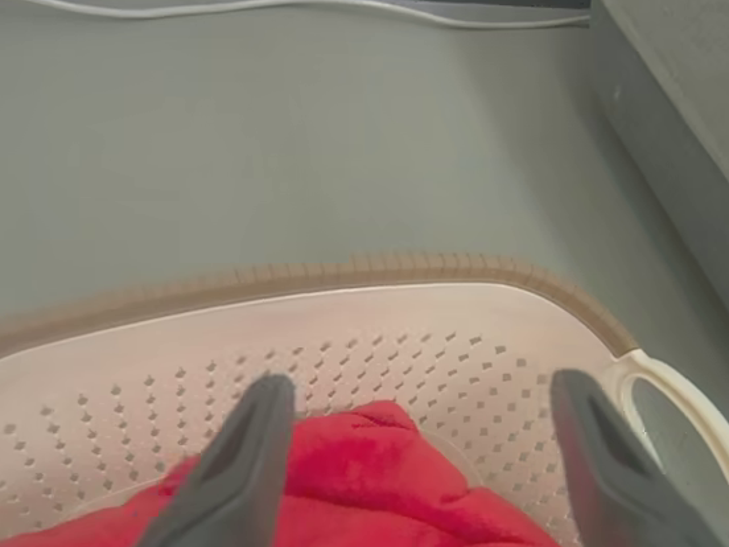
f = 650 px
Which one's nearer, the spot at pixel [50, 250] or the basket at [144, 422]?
basket at [144, 422]
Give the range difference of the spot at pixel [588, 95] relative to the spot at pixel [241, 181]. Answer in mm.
161
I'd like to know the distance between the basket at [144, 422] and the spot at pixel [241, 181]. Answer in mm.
224
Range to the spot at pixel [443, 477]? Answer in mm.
306
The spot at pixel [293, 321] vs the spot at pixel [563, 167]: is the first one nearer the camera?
Yes.
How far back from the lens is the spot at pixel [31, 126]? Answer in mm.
456
